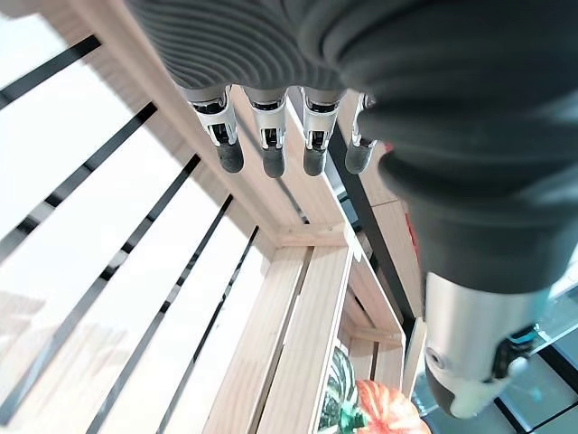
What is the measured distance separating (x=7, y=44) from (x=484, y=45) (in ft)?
1.220

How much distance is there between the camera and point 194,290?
0.390m

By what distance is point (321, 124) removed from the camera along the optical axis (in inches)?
6.26

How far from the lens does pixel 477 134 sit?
0.170ft

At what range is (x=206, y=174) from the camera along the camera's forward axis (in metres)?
0.421

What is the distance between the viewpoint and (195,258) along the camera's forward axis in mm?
399

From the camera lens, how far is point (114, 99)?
0.320m

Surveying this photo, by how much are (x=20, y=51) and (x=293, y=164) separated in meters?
0.298

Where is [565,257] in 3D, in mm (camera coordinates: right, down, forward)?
(62, 5, 64)

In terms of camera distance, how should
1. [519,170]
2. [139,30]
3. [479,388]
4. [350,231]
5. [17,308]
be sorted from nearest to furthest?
[519,170], [479,388], [17,308], [139,30], [350,231]

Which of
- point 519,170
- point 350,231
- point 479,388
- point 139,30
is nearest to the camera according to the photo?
point 519,170

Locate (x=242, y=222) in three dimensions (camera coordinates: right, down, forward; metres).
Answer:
(-0.089, -0.018, 0.474)

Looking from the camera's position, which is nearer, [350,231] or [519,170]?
[519,170]

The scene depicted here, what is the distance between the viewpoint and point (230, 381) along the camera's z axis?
0.394 metres

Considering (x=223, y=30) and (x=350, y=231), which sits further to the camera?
(x=350, y=231)

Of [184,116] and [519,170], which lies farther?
[184,116]

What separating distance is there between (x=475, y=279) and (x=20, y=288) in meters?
0.338

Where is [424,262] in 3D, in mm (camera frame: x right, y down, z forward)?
(38, 9, 84)

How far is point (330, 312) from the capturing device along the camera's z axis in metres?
0.397

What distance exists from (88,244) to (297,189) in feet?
0.901

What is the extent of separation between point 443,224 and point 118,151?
35.7 cm

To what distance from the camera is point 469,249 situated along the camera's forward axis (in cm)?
6.9

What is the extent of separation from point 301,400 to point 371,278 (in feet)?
0.942
